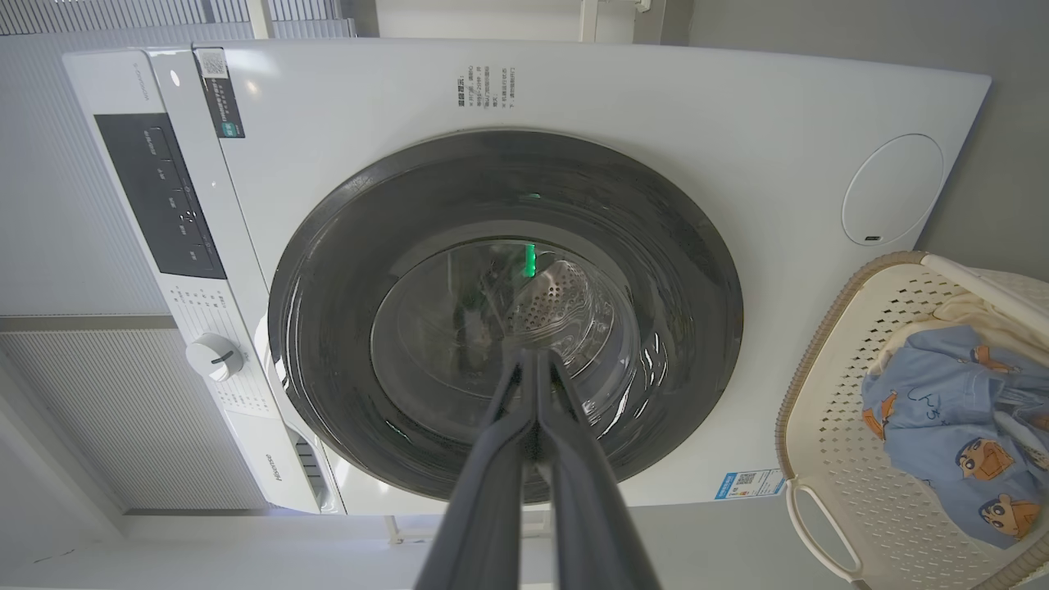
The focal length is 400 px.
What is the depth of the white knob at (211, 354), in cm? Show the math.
Actual size ≈ 4.7 cm
Opposite edges: (197, 340), (231, 374)
Apparent size = sqrt((231 - 197)^2 + (374 - 340)^2) = 48 px
Depth = focal length * actual size / apparent size = 400 * 4.7 / 48 = 39.2 cm
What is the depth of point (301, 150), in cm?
32.1
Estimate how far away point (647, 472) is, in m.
0.550
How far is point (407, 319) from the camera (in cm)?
42.8
